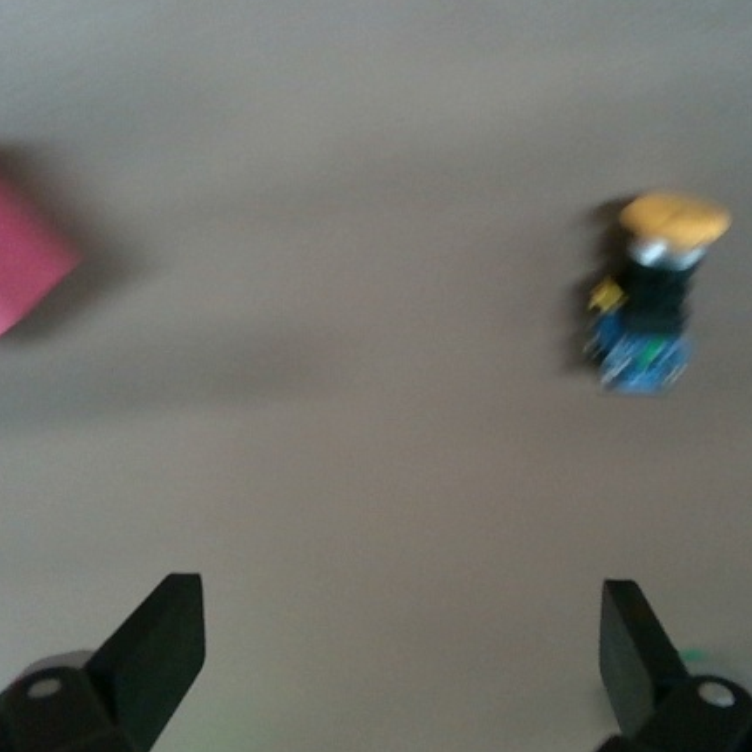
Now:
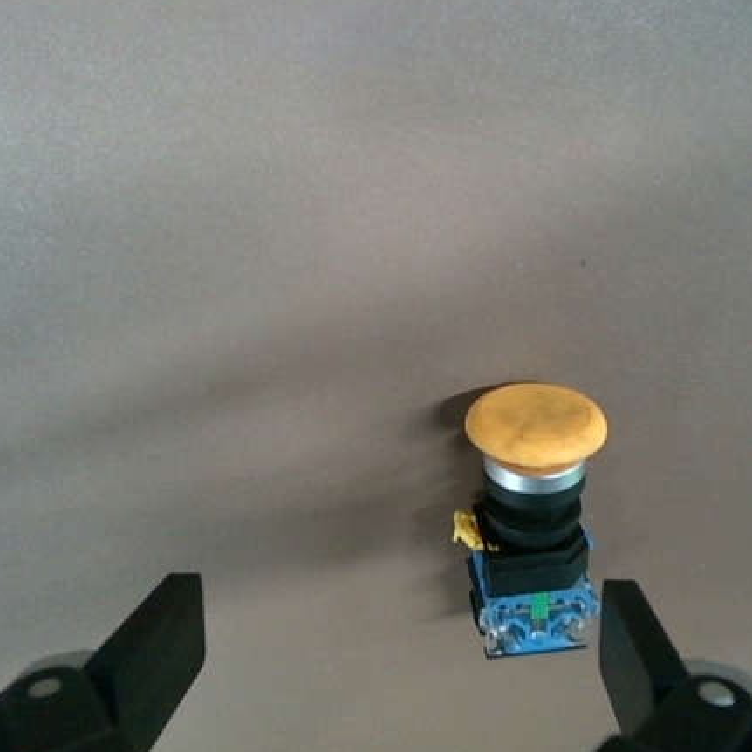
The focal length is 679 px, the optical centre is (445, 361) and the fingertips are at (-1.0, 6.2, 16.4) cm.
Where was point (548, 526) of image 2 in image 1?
[670, 292]
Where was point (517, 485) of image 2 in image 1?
[649, 263]
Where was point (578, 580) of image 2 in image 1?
[681, 337]
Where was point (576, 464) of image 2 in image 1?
[701, 246]
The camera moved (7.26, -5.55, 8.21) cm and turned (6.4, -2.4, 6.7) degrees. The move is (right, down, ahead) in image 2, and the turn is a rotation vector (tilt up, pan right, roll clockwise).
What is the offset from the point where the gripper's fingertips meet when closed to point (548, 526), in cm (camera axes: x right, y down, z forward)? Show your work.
Same point in image 1: (670, 292)
Lens distortion: small
With the camera's turn undone = (670, 292) rotated by (-6.4, 2.4, -6.7) degrees = (695, 340)
Parallax in y = 340 − 526 = -186 px
Pixels from centre = 340 − 361 = -21 px
Depth = (focal length × move down − pixels from centre × move ahead) / parallax = (679 × (-5.55) − (-21) × 8.21) / (-186) = (-3768.45 − (-172.41)) / (-186) = -3596.04 / (-186) = 19.3 cm
Right of the camera = (x − centre x) × depth / focal length = (548 − 445) × 19.3 / 679 = 2.9 cm
Down from the camera = (y − centre y) × depth / focal length = (526 − 361) × 19.3 / 679 = 4.7 cm
From the fingertips = (right, down, depth) − fingertips = (2.9, 4.7, 19.3) − (-1.0, 6.2, 16.4) = (3.9, -1.5, 2.9) cm
Between the fingers? no
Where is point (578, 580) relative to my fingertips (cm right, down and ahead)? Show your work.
Same point in image 1: (681, 337)
Lens distortion: small
With the camera's turn undone = (681, 337) rotated by (-6.4, 2.4, -6.7) degrees = (713, 383)
Parallax in y = 383 − 580 = -197 px
Pixels from centre = 383 − 361 = 22 px
Depth = (focal length × move down − pixels from centre × move ahead) / parallax = (679 × (-5.55) − 22 × 8.21) / (-197) = (-3768.45 − 180.62) / (-197) = -3949.07 / (-197) = 20.0 cm
Right of the camera = (x − centre x) × depth / focal length = (578 − 445) × 20.0 / 679 = 3.9 cm
Down from the camera = (y − centre y) × depth / focal length = (580 − 361) × 20.0 / 679 = 6.5 cm
From the fingertips = (right, down, depth) − fingertips = (3.9, 6.5, 20.0) − (-1.0, 6.2, 16.4) = (4.9, 0.3, 3.6) cm
Between the fingers? no
